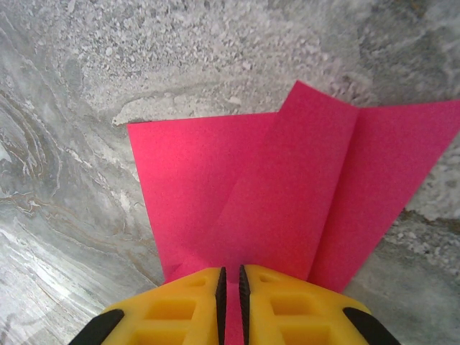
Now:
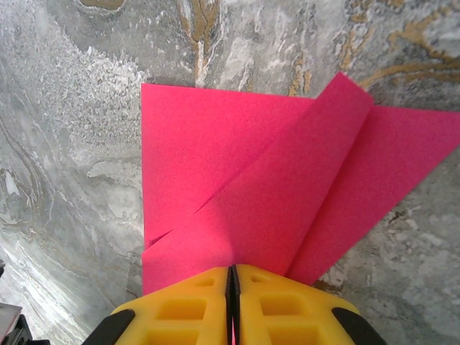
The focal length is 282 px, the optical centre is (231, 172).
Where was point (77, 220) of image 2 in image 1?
[99, 184]
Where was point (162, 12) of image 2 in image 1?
out of view
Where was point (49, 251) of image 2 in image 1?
[59, 226]
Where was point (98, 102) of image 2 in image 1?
[130, 8]
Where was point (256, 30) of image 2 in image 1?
out of view
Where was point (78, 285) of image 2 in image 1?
[103, 263]
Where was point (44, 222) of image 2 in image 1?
[49, 192]
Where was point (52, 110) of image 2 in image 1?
[50, 35]
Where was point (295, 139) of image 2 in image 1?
moved
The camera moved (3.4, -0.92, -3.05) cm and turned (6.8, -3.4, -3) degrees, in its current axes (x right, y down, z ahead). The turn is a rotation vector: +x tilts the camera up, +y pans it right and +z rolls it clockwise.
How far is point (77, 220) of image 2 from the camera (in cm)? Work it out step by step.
Match in image 1: (99, 184)
Lens distortion: small
With the camera's turn undone = (99, 184) rotated by (-6.8, 3.4, 3) degrees = (116, 211)
Shift in x = 116 - 77 = 39 px
Pixels from centre = 116 - 231 = -115 px
Depth = (focal length × move right - pixels from centre × move ahead) / shift = (282 × 3.4 - (-115) × (-3.05)) / 39 = (958.8 - 350.75) / 39 = 608.05 / 39 = 15.6 cm
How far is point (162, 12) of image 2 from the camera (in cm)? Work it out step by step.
Match in image 1: out of view, so can't triangulate
Depth by eye ≈ 8.8 cm
